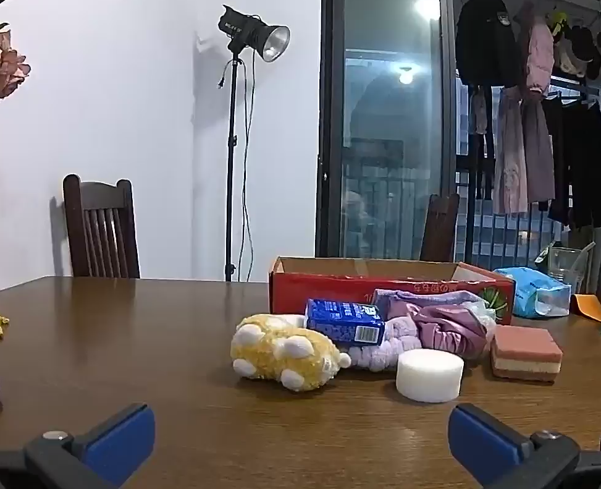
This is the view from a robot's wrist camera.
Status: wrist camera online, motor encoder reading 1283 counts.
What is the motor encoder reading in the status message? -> 1283 counts
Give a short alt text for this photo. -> Assorted household items on a wooden table
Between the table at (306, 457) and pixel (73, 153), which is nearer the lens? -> Looks like the table at (306, 457).
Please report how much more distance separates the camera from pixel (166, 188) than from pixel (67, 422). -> Approximately 59.4 inches.
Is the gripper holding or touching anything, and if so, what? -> No, the gripper is open and holding nothing.
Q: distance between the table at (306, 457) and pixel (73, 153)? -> That's roughly 41.6 inches.
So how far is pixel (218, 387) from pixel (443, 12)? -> Approximately 92.5 inches.
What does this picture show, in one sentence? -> A dark wooden table holds a plush toy, a red box and other small items, with a lamp on a stand and hanging clothes in the background.
